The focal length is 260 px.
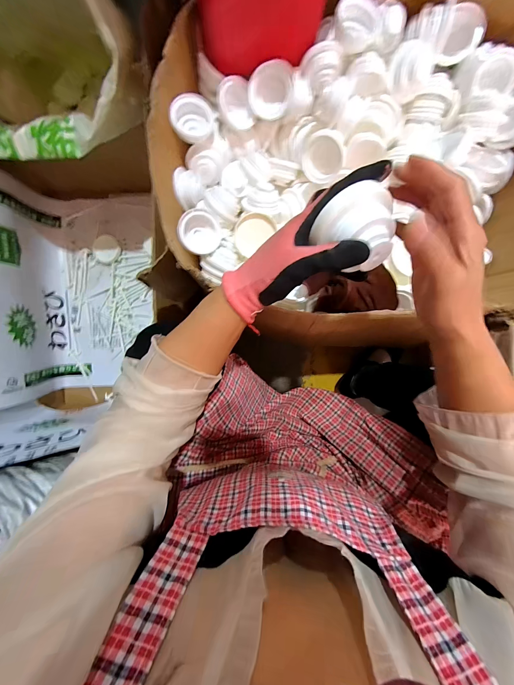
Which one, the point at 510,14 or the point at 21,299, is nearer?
the point at 510,14

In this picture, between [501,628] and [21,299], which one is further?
[21,299]

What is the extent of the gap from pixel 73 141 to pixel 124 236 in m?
0.302

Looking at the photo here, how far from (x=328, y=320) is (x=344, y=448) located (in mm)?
213

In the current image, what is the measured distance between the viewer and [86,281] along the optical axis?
2.610ft

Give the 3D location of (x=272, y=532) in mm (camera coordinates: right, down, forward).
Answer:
(12, 149, 206)

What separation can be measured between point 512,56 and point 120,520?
797 millimetres

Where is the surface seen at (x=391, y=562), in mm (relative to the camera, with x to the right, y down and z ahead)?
(104, 169, 202)

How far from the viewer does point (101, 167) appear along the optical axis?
88.9cm

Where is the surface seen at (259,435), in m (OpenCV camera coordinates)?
(0.005, 0.154, 0.438)

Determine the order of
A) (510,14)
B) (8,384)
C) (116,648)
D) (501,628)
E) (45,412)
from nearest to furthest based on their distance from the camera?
(116,648) < (501,628) < (510,14) < (8,384) < (45,412)

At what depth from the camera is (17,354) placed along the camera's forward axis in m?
0.632

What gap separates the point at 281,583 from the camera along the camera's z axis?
202 mm

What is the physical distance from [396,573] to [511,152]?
0.668 metres

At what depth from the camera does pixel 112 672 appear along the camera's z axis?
0.133 m

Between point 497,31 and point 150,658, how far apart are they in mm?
860

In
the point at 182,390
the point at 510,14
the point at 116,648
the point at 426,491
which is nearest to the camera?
the point at 116,648

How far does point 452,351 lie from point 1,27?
1076 mm

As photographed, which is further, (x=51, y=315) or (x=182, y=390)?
(x=51, y=315)

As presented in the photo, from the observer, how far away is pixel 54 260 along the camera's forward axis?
0.755 m

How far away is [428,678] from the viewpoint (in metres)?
0.146

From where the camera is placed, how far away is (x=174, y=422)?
28.1 cm

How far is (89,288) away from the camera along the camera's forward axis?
2.597 ft
